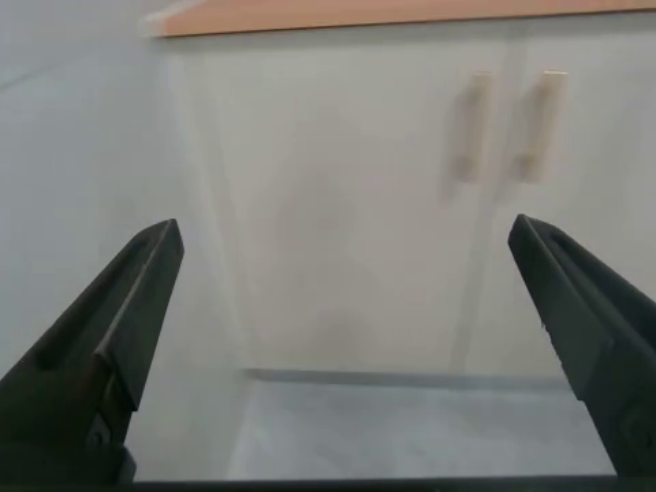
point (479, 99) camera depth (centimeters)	56.7
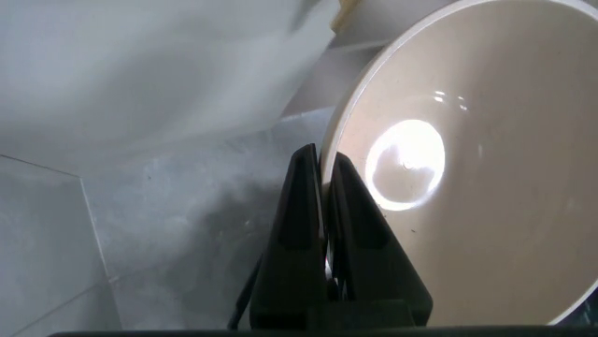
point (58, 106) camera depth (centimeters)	26.7
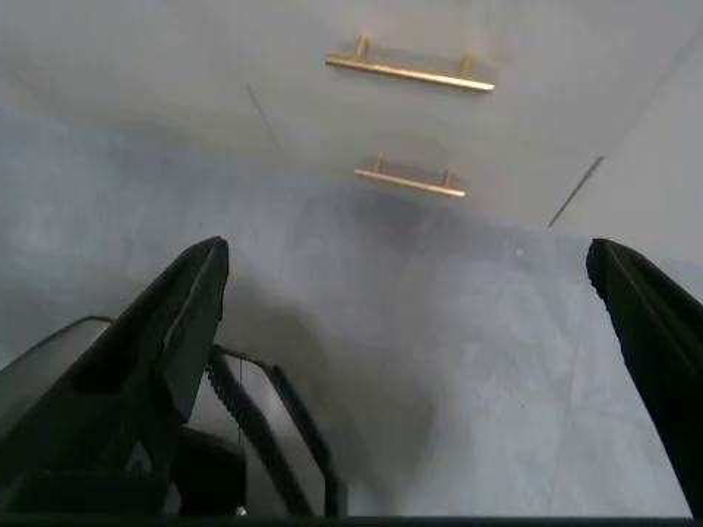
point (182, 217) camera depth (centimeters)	87.7
